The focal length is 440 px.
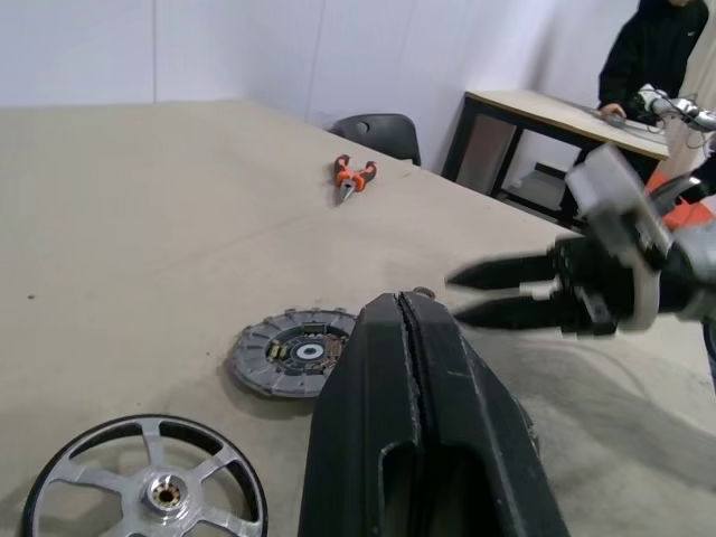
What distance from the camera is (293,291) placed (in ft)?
1.023

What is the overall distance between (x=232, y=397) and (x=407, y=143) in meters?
0.947

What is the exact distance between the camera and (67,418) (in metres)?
0.194

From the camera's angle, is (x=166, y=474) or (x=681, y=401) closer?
(x=166, y=474)

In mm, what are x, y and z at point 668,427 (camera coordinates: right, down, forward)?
(197, 98, 277)

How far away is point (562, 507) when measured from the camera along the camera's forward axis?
0.212 meters

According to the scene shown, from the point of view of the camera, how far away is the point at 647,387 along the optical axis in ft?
1.013

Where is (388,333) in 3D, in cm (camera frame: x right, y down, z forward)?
(0.5, 1.0, 7.4)

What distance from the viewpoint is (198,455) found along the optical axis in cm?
19.0

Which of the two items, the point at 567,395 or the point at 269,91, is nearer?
the point at 567,395

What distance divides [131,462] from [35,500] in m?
0.034

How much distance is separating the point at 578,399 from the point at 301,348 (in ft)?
0.589

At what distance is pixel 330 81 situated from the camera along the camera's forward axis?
3.001ft

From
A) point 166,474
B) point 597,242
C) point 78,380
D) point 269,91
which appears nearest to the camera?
point 166,474

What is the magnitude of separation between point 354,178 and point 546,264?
26.6cm

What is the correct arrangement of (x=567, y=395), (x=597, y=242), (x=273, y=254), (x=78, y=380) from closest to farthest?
(x=78, y=380) < (x=597, y=242) < (x=567, y=395) < (x=273, y=254)

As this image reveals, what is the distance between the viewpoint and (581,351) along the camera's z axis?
32.7 centimetres

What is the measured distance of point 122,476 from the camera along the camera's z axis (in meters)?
0.175

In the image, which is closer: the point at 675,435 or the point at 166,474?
the point at 166,474

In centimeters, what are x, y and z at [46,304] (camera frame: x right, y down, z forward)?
(-18.0, 1.8, 25.3)

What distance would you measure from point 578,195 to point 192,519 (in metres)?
0.238

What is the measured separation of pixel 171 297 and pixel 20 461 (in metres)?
0.123

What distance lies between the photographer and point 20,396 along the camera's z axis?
0.200 meters
